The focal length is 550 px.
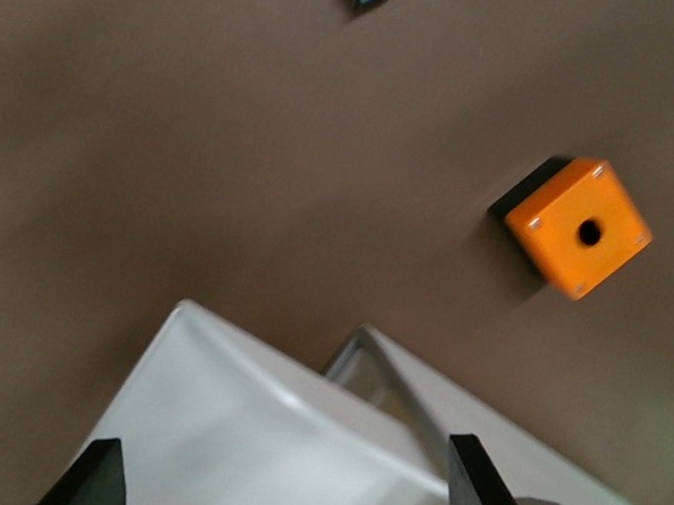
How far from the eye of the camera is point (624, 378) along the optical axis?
526mm

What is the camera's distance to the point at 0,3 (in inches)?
14.01

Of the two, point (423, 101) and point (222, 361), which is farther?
point (423, 101)

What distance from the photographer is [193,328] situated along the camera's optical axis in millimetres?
272

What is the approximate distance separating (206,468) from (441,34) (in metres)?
0.338

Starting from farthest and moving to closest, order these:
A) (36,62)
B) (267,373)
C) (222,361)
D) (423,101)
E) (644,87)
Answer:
(644,87) > (423,101) > (36,62) > (222,361) > (267,373)

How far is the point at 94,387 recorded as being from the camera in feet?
1.428

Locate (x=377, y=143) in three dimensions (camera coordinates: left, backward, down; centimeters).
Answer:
(-3.1, -42.6, -8.4)

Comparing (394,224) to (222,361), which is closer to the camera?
(222,361)

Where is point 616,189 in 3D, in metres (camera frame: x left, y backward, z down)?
(-0.202, -0.403, -0.046)

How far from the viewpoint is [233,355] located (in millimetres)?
255

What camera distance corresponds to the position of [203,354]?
0.912 feet

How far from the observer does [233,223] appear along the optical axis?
0.422m

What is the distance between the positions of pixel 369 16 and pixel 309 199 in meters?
0.141

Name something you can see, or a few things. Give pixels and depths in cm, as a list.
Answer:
- drawer (277, 457): 30.1 cm
- orange box (577, 226): 40.4 cm

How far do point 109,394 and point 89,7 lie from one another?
290 mm

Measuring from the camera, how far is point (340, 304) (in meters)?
0.454

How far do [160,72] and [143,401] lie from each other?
0.231m
